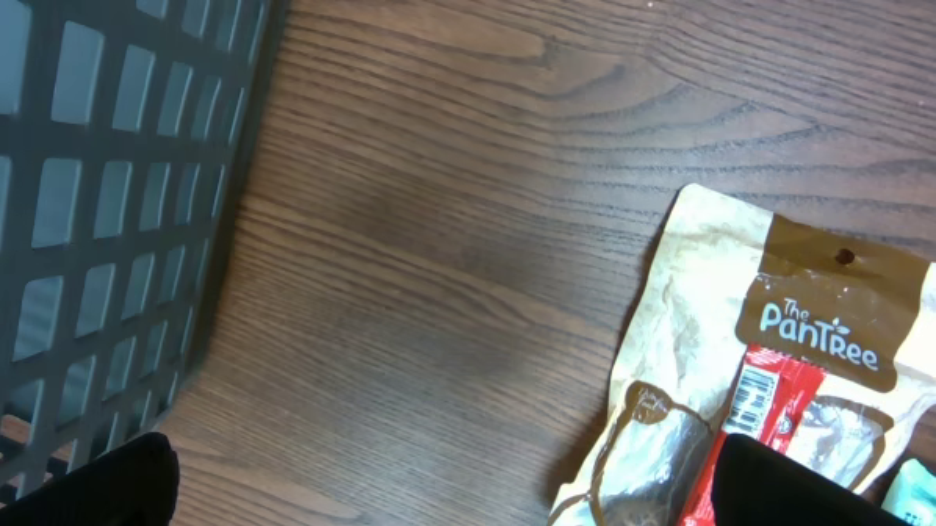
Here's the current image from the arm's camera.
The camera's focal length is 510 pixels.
Lining the jaws up with the grey basket at 96,91 requires a translation of 9 cm left and 6 cm up.
Depth-wise, along the approach, the grey basket at 96,91 lies in front of the fingers by 8 cm.
